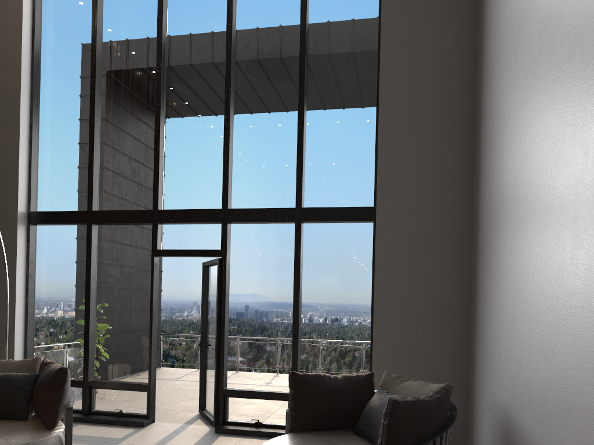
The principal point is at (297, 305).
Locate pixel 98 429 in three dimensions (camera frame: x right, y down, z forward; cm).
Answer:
(-221, 139, 568)

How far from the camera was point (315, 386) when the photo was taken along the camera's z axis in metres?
4.21

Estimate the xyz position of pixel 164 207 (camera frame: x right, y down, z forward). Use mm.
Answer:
(-1574, -1164, 6030)

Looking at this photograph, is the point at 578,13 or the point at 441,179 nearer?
the point at 578,13

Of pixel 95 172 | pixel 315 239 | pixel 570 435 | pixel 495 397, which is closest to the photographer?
pixel 570 435

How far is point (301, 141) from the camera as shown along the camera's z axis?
559 cm

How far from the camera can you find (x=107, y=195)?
243 inches

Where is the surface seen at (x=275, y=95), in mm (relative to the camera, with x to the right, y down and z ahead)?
(-240, -2382, 5760)

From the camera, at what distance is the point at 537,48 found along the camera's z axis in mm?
2705

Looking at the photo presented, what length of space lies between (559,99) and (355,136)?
345 cm

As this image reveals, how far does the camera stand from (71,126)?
629 cm

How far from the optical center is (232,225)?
586 centimetres

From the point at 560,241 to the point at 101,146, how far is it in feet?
18.3

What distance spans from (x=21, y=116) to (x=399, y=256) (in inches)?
190

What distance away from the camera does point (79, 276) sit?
246 inches

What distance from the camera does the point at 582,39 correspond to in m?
2.00

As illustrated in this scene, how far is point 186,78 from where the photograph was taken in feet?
19.6

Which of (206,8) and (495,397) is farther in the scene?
(206,8)

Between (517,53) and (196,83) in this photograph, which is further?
(196,83)

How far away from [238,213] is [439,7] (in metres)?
2.95

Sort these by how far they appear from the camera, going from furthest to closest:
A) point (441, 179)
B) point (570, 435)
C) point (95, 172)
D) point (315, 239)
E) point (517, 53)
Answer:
point (95, 172) → point (315, 239) → point (441, 179) → point (517, 53) → point (570, 435)

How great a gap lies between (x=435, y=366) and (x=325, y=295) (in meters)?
1.39

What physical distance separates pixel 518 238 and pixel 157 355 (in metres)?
9.18
